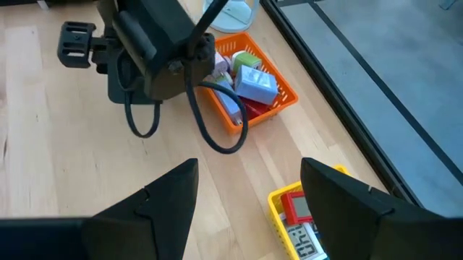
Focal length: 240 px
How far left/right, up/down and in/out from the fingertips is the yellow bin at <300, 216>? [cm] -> 6.9 centimeters to the right / 13.1 centimeters down / 11.8 centimeters forward
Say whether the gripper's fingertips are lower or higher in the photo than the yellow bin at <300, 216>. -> higher
